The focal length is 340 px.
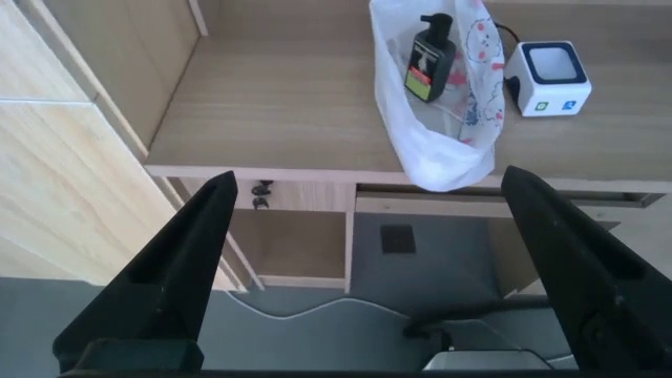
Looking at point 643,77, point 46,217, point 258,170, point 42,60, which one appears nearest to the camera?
point 42,60

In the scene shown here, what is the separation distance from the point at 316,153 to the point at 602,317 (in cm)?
43.9

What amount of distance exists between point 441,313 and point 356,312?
0.847ft

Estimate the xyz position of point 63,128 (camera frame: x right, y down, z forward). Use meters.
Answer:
(-0.353, -0.090, 0.456)

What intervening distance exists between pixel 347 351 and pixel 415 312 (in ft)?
0.773

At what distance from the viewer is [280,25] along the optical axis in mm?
679

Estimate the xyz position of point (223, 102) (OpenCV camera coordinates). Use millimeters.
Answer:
(-176, -152, 560)

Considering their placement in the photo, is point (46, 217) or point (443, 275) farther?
point (443, 275)

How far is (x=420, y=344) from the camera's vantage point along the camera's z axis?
100.7 centimetres

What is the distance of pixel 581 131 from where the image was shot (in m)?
0.524

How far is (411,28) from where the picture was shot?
0.588 m

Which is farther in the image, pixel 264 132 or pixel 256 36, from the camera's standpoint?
pixel 256 36

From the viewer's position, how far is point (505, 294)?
1.054 m

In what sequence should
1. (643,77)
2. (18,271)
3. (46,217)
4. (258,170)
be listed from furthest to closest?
1. (18,271)
2. (46,217)
3. (643,77)
4. (258,170)

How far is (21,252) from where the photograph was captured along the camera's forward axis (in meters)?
0.872

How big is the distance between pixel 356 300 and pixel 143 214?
2.204 ft

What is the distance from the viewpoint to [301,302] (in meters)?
1.076

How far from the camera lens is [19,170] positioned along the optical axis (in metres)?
0.545

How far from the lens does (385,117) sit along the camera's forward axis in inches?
19.77

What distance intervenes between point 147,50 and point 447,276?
99.9cm

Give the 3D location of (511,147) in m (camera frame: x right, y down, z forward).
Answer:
(0.265, -0.072, 0.508)

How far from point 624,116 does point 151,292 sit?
2.306 ft

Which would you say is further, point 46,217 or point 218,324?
point 218,324
